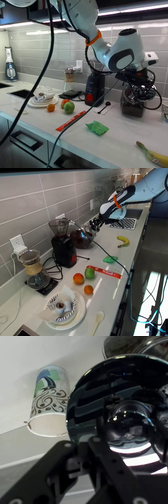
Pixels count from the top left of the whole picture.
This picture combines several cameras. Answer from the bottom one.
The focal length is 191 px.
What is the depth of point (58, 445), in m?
0.12
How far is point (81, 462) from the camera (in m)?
0.12
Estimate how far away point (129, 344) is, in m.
0.24
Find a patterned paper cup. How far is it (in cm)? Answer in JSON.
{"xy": [49, 393], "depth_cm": 32.1}
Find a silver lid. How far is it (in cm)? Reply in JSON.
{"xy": [90, 395], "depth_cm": 18.1}
